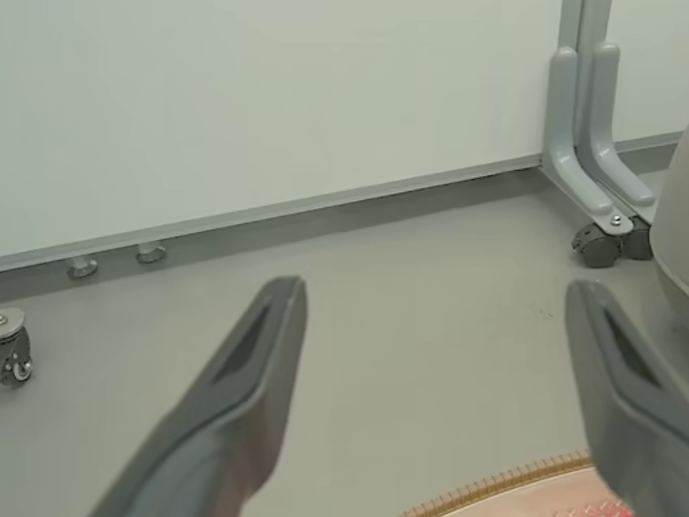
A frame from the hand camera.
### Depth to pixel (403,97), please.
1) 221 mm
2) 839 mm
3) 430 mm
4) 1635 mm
2)

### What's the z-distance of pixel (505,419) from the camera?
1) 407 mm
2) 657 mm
2)

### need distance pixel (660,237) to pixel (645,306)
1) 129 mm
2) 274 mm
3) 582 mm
1)

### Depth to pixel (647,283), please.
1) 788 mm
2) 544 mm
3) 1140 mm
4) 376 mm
1)

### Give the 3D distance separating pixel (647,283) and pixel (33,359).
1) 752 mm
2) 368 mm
1)

